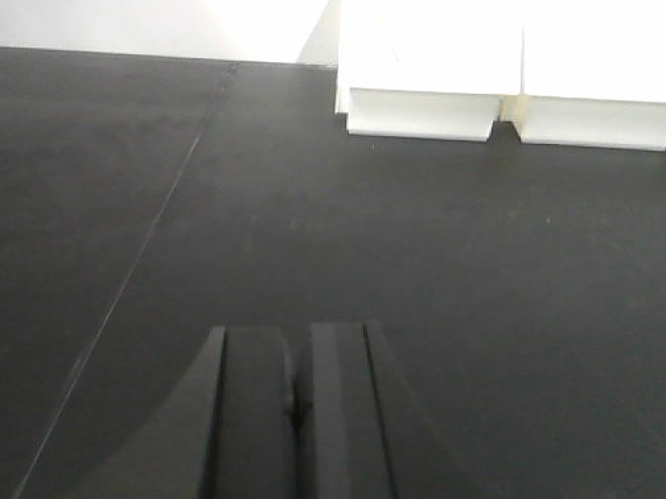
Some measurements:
| the spot at pixel x=534, y=404 z distance from camera | 0.335 metres |
| depth to the spot at pixel x=230, y=77 | 0.709 metres |
| the spot at pixel x=661, y=111 depth value | 0.565 metres |
